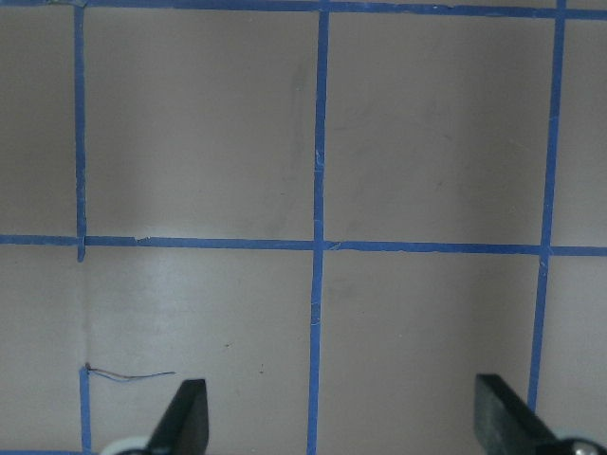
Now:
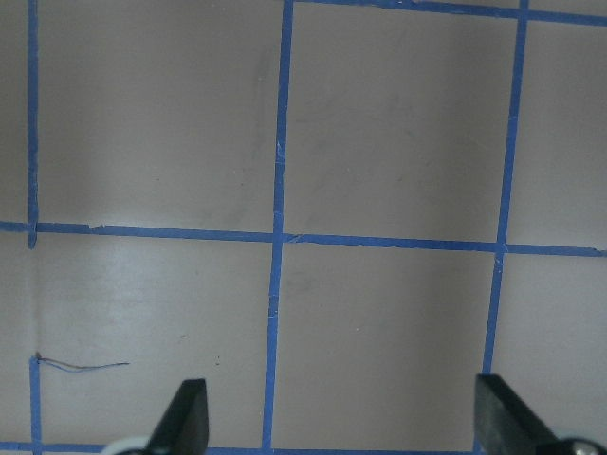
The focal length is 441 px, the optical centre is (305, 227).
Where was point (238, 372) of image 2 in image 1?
[282, 380]
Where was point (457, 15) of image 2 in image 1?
[493, 18]
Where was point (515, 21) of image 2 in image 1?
[552, 20]
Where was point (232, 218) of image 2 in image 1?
[273, 227]
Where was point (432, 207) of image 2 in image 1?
[473, 210]
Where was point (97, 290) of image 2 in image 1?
[143, 301]
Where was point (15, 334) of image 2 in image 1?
[66, 345]
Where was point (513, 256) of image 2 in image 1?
[558, 258]
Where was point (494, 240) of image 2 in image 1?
[538, 242]
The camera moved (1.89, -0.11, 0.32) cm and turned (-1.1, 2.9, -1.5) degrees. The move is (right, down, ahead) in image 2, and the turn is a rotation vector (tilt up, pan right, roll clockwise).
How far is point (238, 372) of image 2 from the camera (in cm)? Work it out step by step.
Same point in image 1: (282, 380)
Lens distortion: small
Corrected for the turn = (282, 380) rotated by (1.1, -2.9, 1.5) degrees = (256, 370)
Shift in x = 256 − 238 = 18 px
Pixels from centre = 256 − 305 = -49 px
Depth = (focal length × move right − pixels from centre × move ahead) ÷ shift = (441 × 1.89 − (-49) × 0.32) ÷ 18 = (833.49 − (-15.68)) ÷ 18 = 849.17 ÷ 18 = 47.2 cm
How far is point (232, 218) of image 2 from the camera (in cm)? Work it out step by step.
Same point in image 1: (273, 227)
Lens distortion: small
Corrected for the turn = (273, 227) rotated by (1.1, -2.9, 1.5) degrees = (251, 217)
Shift in x = 251 − 232 = 19 px
Pixels from centre = 251 − 305 = -54 px
Depth = (focal length × move right − pixels from centre × move ahead) ÷ shift = (441 × 1.89 − (-54) × 0.32) ÷ 19 = (833.49 − (-17.28)) ÷ 19 = 850.77 ÷ 19 = 44.8 cm
